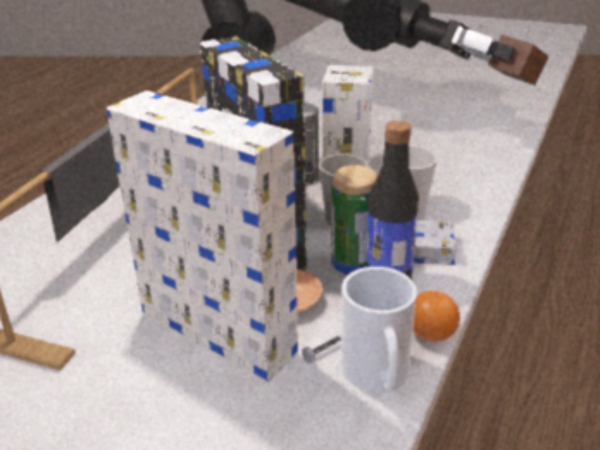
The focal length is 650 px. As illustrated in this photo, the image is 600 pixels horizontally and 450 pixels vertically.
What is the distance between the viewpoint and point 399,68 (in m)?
1.611

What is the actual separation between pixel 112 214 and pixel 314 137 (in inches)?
13.90

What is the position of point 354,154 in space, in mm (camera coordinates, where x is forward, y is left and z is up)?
(1014, -82, 111)

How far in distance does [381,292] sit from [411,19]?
1.674 feet

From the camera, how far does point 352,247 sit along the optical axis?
86.5 centimetres

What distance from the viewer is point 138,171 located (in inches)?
27.43

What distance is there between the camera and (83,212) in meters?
0.887

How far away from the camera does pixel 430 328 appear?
757 mm

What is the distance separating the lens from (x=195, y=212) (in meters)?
0.669

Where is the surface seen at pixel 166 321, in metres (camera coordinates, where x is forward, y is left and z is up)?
(0.805, 0.168, -0.119)

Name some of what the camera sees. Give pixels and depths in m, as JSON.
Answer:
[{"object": "mug", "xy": [376, 328], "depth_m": 0.672}, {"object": "jar", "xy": [350, 218], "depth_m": 0.841}, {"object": "block", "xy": [521, 61], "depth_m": 0.951}, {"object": "box", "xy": [347, 111], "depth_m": 0.977}]

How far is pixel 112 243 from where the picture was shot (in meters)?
0.969

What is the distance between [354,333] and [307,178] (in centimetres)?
45.6

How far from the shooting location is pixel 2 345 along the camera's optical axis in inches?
30.23
